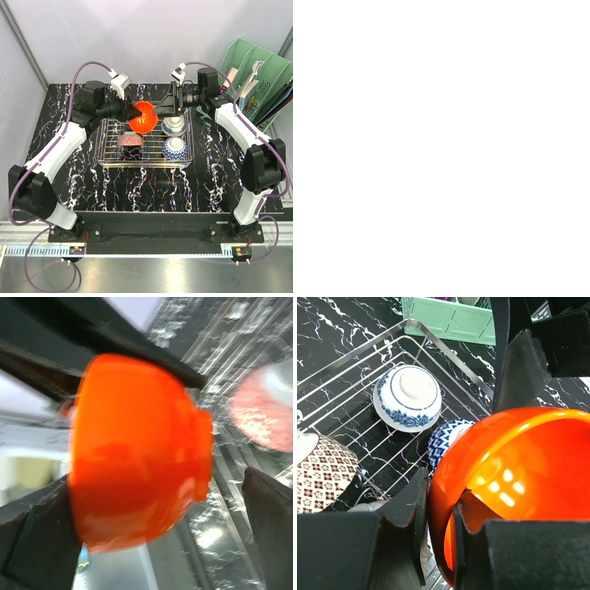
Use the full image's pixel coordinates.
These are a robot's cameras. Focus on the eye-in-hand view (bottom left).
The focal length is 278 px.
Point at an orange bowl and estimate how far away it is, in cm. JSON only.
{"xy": [137, 453], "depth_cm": 11.3}
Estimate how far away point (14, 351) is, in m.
0.131
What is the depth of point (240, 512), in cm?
43.2
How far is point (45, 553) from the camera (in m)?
0.087
